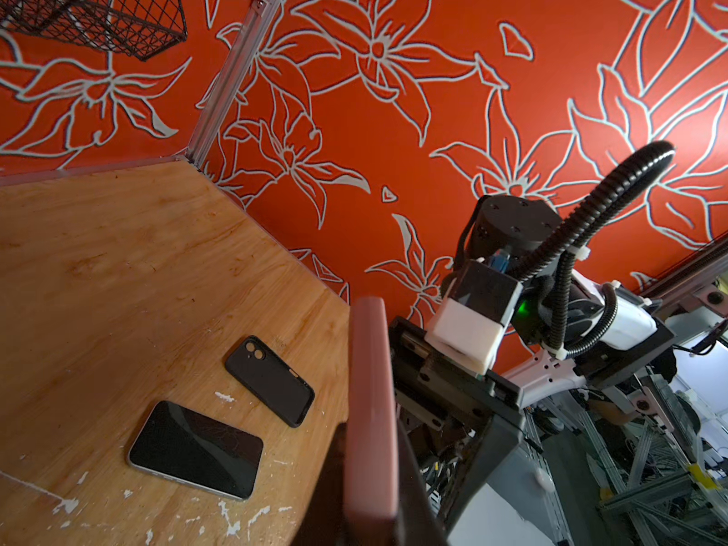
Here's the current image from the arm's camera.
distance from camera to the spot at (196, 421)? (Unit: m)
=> 0.391 m
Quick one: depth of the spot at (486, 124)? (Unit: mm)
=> 638 mm
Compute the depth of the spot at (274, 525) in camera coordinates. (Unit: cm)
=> 38.6 cm
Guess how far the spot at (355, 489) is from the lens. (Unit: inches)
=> 2.4 in
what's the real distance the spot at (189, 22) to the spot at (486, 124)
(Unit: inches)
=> 23.3 in
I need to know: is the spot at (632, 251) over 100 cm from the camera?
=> Nope
